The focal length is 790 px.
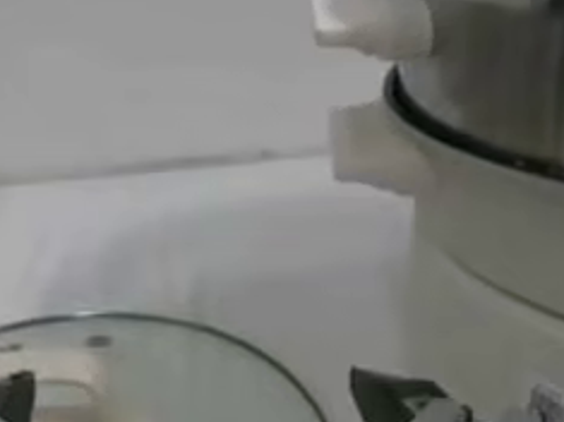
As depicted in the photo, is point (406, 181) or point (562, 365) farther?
point (406, 181)

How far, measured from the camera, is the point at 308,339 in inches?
17.99

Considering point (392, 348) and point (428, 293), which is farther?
point (392, 348)

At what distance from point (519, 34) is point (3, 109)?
52.3cm

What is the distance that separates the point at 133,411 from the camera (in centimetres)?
35.2

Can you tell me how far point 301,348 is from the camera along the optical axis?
1.477 ft

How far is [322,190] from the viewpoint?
0.65 m

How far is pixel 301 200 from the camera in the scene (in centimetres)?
63.2

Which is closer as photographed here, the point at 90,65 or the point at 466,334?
the point at 466,334

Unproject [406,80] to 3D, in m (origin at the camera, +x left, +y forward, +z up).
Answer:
(-0.053, 0.362, 0.058)

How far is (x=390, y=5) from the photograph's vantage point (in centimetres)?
32.2

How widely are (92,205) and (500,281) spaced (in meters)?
0.41

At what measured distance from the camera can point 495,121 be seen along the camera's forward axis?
0.968ft

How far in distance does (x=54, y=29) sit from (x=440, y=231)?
43.4cm

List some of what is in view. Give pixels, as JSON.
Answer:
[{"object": "lid", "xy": [102, 363]}]

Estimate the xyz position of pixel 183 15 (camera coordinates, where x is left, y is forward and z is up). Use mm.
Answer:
(84, 661, 165)

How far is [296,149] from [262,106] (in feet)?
0.17

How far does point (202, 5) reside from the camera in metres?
0.66
